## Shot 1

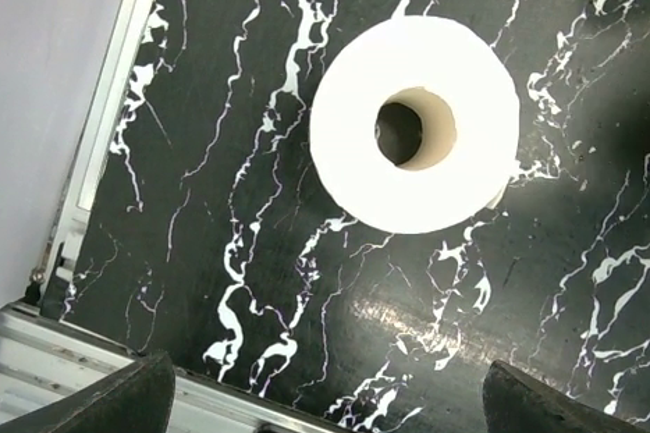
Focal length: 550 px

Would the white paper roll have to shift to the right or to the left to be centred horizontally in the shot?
left

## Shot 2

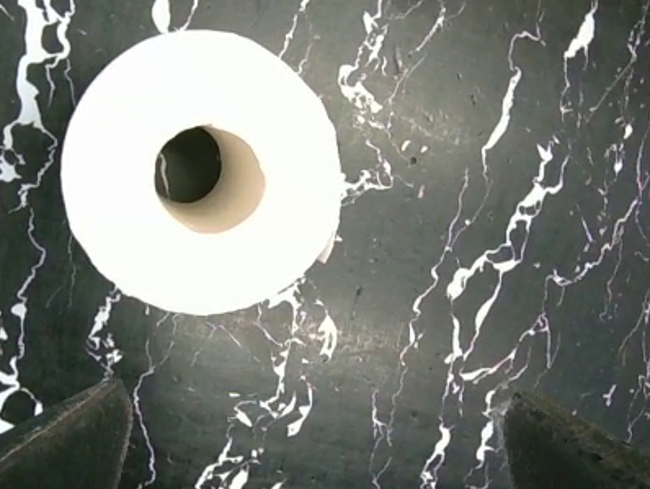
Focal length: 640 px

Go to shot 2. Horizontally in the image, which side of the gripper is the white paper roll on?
left

